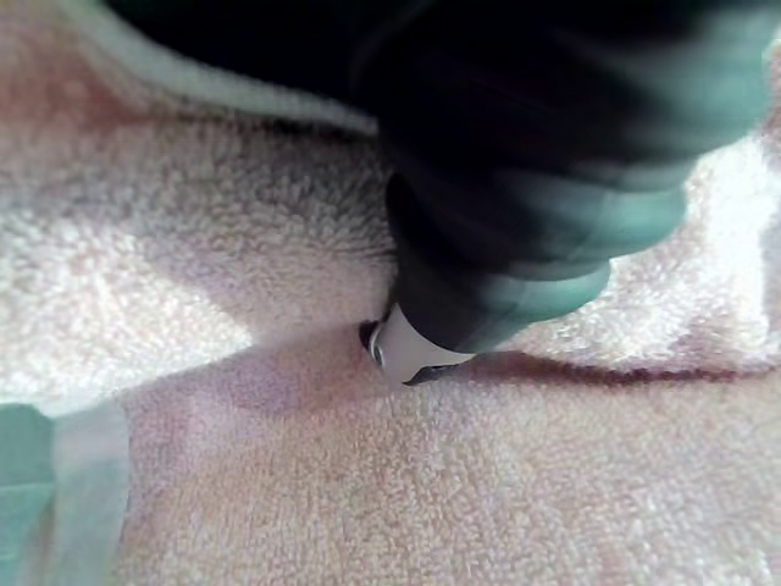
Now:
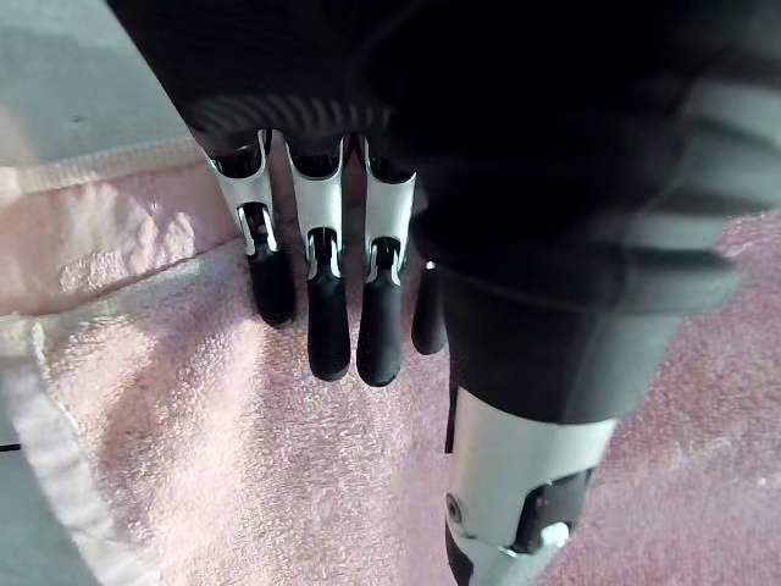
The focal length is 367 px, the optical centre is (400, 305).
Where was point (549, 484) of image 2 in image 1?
moved
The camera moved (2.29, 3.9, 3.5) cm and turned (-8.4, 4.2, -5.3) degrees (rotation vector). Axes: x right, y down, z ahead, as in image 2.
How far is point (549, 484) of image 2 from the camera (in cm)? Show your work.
In image 1: it moved, so can't triangulate
Estimated depth: about 6.6 cm
